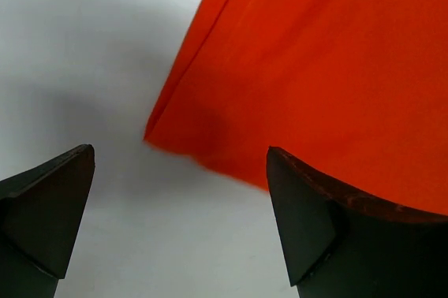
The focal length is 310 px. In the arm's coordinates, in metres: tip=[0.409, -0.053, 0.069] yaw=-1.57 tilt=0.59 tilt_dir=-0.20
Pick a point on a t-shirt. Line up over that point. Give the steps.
T-shirt: at (322, 68)
Spot straight below the gripper: (170, 117)
Offset right in the image ~ 0.098 m
Offset up in the image ~ 0.031 m
Image right, in the arm's axes = (cos(yaw), sin(yaw)) = (cos(-1.57), sin(-1.57)) = (0.001, -1.000)
Image up, in the arm's axes = (-sin(yaw), cos(yaw)) = (1.000, 0.001)
Move = offset right * image right + offset up * image up = 0.098 * (0.001, -1.000) + 0.031 * (1.000, 0.001) = (0.031, -0.098) m
Goal = tip + move = (0.409, -0.053) + (0.031, -0.098) = (0.440, -0.151) m
Distance to move = sqrt(0.031**2 + (-0.098)**2) = 0.103 m
Already lined up (within 0.02 m)? 0.103 >= 0.02, so no
